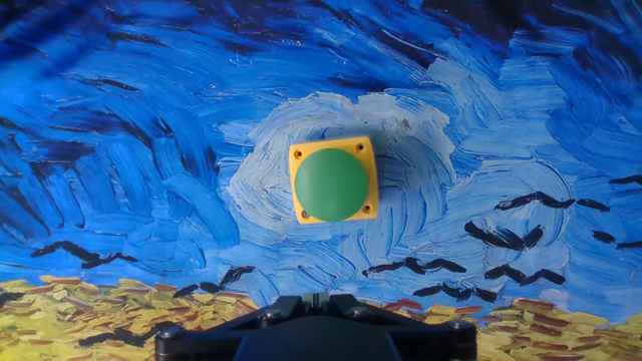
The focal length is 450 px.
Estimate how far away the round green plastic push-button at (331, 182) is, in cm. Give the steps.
Actual size ≈ 5.7 cm
Edge pixels: (331, 148), (331, 221)
Size in the image = 221 - 148 = 73 px
Depth = focal length * actual size / size in the image = 450 * 5.7 / 73 = 35.1 cm
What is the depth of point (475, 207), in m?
0.426
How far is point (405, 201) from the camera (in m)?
0.433
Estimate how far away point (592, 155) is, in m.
0.408
